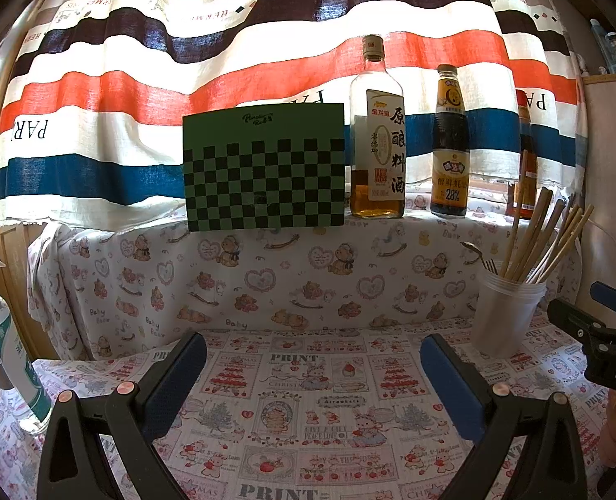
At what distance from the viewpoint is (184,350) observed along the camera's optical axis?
86 mm

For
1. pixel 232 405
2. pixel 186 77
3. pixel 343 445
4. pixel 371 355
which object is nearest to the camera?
pixel 343 445

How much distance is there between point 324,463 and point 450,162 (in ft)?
1.26

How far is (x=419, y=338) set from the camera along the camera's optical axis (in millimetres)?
294

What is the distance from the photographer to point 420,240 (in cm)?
29.6

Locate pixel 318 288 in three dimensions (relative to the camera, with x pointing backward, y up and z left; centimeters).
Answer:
(-30.2, -4.6, -1.3)

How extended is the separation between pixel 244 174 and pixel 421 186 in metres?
0.27

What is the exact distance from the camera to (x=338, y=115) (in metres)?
0.23

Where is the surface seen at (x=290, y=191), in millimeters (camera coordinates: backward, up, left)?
(-256, 60, 18)

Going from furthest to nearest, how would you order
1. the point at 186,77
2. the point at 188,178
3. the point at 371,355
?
the point at 186,77, the point at 371,355, the point at 188,178

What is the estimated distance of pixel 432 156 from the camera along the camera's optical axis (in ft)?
1.11

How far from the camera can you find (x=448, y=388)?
0.07 m

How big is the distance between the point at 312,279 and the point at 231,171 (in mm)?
153

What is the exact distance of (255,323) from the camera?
0.32m

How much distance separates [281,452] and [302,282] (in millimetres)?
191

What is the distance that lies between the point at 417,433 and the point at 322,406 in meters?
0.09

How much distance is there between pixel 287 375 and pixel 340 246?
15.6cm

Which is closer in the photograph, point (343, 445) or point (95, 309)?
point (343, 445)

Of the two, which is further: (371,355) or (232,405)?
(371,355)

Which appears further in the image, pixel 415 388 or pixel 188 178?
pixel 188 178

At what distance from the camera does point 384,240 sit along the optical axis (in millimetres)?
294

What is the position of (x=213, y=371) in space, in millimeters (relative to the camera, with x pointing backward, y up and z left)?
(-242, -133, 104)

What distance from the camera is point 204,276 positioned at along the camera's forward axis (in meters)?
0.29
